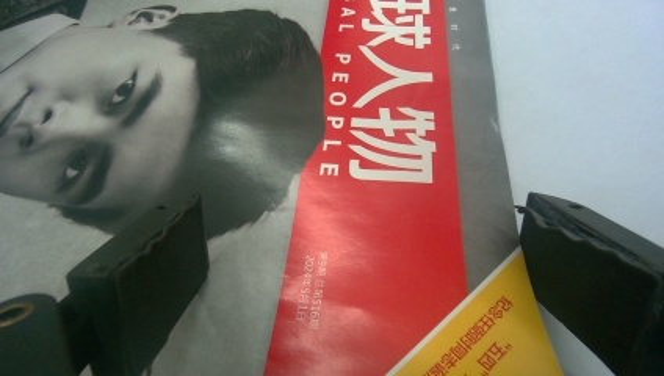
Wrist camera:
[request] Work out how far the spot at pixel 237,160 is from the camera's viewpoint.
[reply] 0.103 metres
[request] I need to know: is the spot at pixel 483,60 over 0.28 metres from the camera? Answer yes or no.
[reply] no
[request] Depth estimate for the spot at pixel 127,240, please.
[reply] 0.065 metres
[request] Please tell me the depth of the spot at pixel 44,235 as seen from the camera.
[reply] 0.094 metres
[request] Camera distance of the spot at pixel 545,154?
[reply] 0.113 metres
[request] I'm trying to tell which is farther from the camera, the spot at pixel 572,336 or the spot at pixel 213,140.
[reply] the spot at pixel 213,140
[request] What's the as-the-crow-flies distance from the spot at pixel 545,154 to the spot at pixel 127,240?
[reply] 0.123 metres
